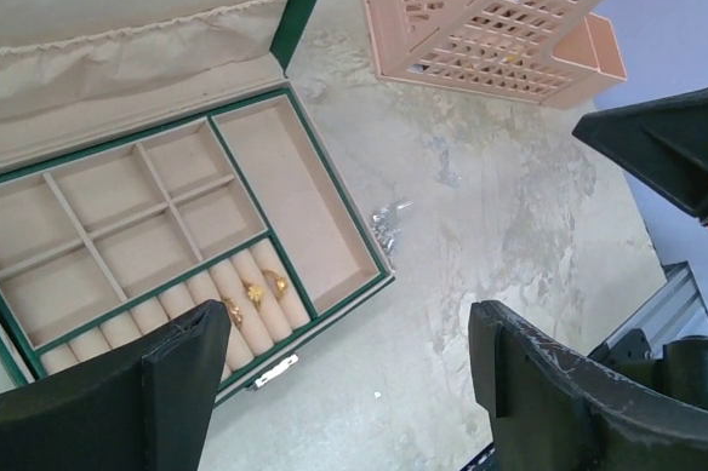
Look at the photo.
TCP to the box near (97, 141) along tool axis	14.7 centimetres
the box near (97, 141) lateral offset	15.1 centimetres left
